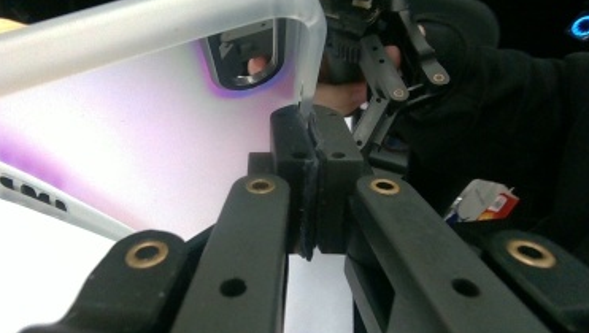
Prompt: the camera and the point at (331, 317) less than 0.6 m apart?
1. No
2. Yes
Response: 2

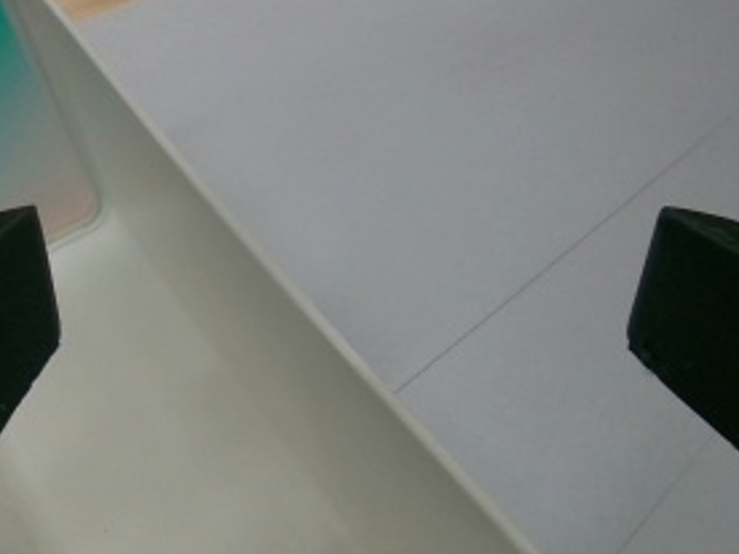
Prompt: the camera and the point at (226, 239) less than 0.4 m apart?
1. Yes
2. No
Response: 1

